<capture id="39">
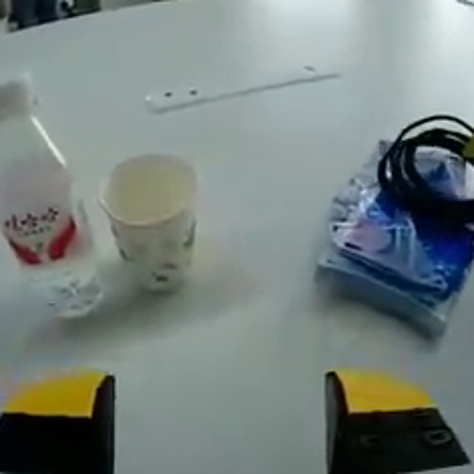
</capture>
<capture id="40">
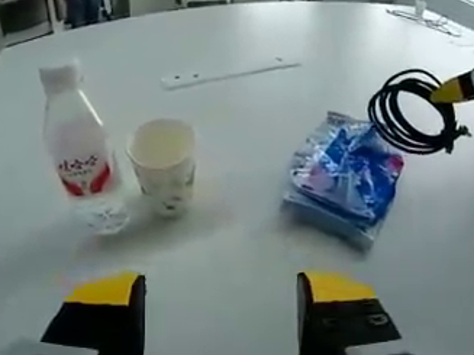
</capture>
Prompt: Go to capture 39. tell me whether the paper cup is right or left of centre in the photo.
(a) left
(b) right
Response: (a) left

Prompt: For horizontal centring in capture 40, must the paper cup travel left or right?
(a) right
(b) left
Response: (a) right

